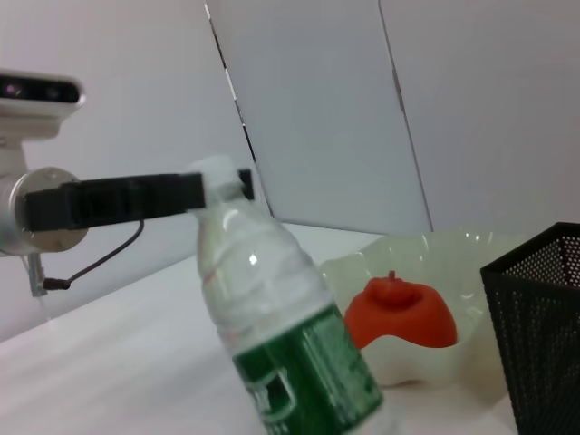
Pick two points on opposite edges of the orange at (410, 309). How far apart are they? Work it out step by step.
Physical size: about 7.8 cm
Edge pixels: (346, 310), (448, 309)
Size in the image = sqrt((448 - 346)^2 + (310 - 309)^2) = 102 px
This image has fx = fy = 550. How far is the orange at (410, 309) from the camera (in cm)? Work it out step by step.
Depth = focal length * physical size / size in the image = 550 * 7.8 / 102 = 42.1 cm
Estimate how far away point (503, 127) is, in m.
0.533
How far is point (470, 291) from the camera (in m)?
0.496
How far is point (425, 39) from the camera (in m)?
0.568
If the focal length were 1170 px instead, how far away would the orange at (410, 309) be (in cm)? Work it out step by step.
Depth = focal length * physical size / size in the image = 1170 * 7.8 / 102 = 89.5 cm
